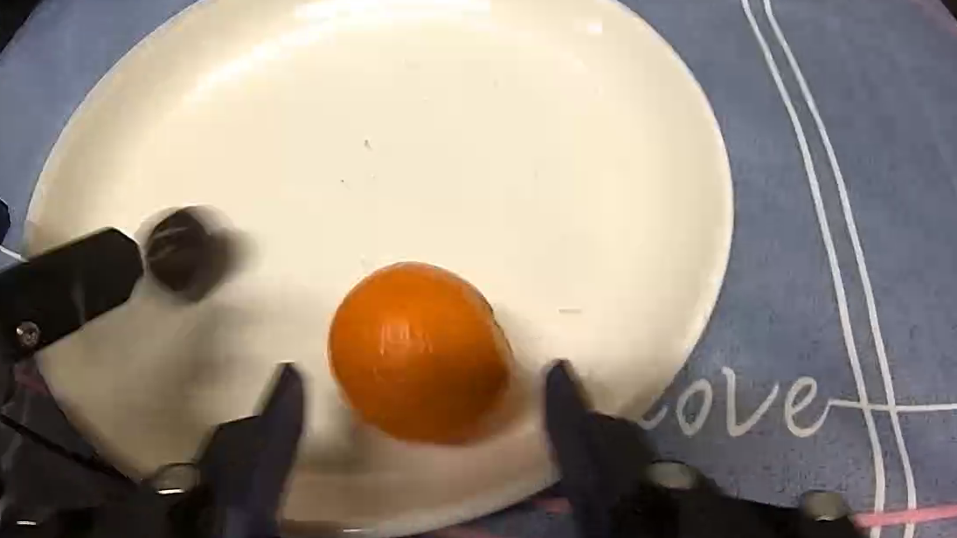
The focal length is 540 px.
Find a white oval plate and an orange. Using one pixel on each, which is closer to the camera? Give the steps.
White oval plate: pixel (400, 88), depth ~ 22.1 cm
Orange: pixel (419, 352), depth ~ 12.3 cm
Depths: 12.3 < 22.1
Closer to the camera: orange
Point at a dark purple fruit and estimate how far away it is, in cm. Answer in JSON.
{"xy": [186, 251], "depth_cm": 15.6}
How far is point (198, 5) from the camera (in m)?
0.23
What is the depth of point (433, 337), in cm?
12.4
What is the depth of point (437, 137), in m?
0.20
